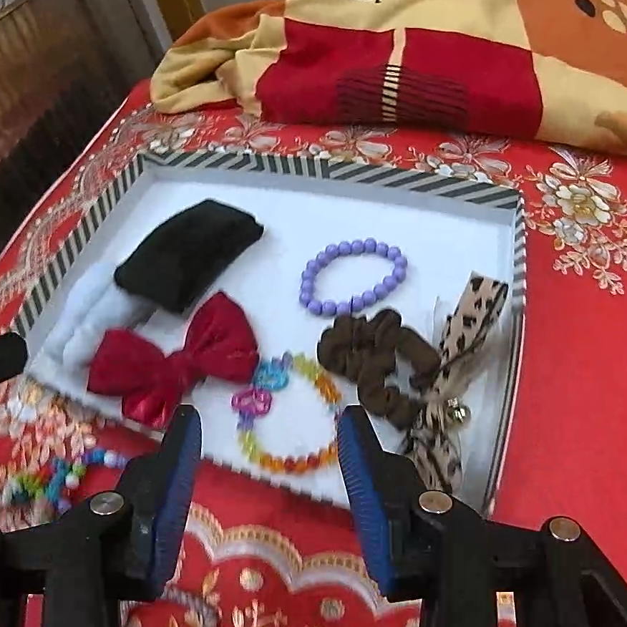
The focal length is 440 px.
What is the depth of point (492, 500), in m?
0.163
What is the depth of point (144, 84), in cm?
55.2
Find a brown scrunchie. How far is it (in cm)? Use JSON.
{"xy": [358, 349], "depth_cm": 24.4}
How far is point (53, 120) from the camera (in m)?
0.560
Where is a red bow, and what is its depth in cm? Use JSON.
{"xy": [128, 366], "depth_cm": 26.3}
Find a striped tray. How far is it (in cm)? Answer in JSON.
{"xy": [454, 227], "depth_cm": 29.6}
